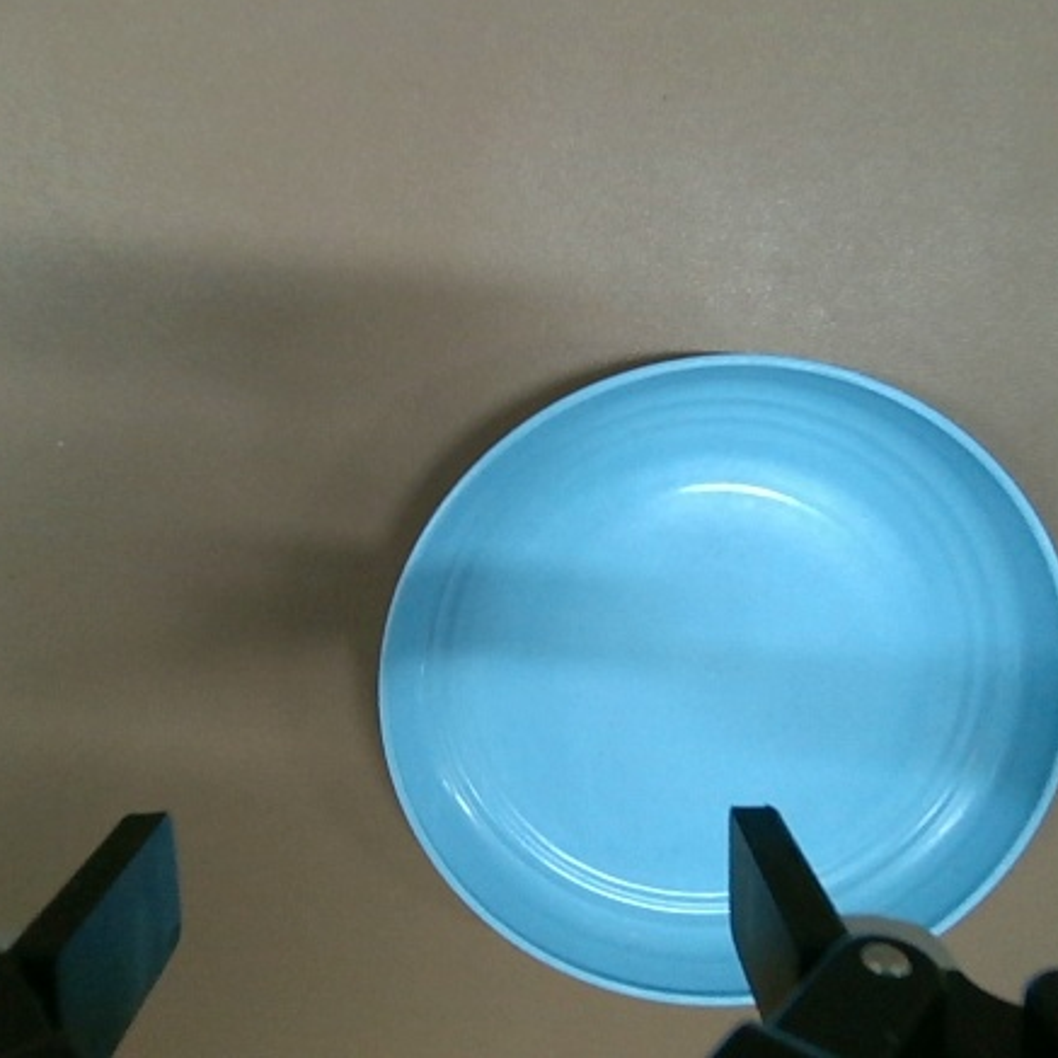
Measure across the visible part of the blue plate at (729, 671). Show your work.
Physical size ~ 19.5 cm
Edges: (397, 794), (1055, 550)
Size in pixels = sqrt((1055 - 397)**2 + (794 - 550)**2) = 702 px
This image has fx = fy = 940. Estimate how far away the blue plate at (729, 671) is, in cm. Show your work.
Distance = focal length * physical size / size in pixels = 940 * 19.5 / 702 = 26.1 cm
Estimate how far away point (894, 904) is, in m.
0.282
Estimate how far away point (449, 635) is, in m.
0.278
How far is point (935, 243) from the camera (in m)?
0.262
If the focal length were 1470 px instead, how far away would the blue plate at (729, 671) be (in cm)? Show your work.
Distance = focal length * physical size / size in pixels = 1470 * 19.5 / 702 = 40.8 cm
